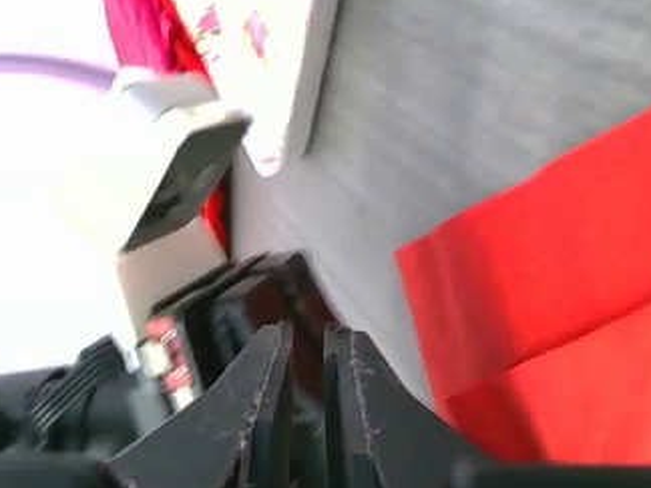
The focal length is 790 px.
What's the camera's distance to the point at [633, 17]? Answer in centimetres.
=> About 17.7 cm.
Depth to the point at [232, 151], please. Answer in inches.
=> I'd say 9.4 in.
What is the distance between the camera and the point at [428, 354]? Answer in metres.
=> The depth is 0.289 m.
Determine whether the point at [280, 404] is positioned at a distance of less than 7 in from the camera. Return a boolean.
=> True
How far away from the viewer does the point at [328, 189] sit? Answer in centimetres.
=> 35.2 cm or so.
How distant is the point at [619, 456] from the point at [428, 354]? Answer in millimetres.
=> Somewhere around 98 mm.
